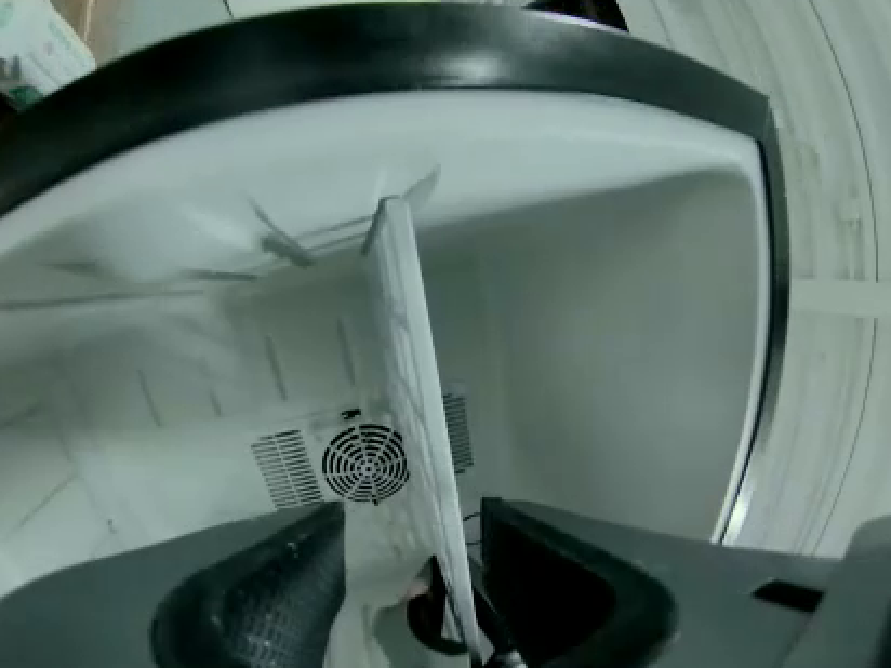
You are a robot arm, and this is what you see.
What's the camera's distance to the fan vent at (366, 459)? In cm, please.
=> 28.3
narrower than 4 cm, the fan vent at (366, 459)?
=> no
